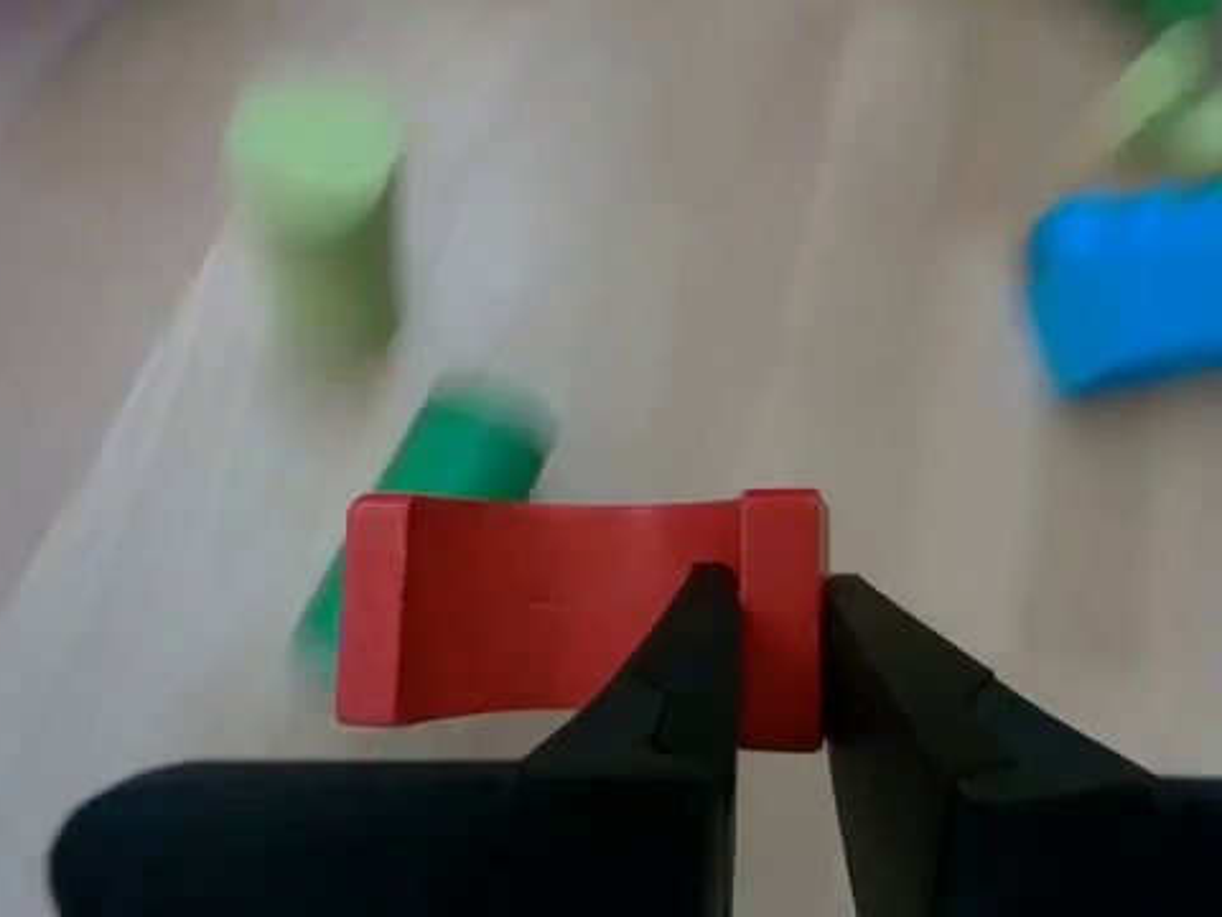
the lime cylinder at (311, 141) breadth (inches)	1.0
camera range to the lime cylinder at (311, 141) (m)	0.145
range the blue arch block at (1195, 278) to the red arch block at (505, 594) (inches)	10.1
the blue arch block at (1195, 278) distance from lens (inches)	10.3
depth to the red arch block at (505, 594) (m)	0.104
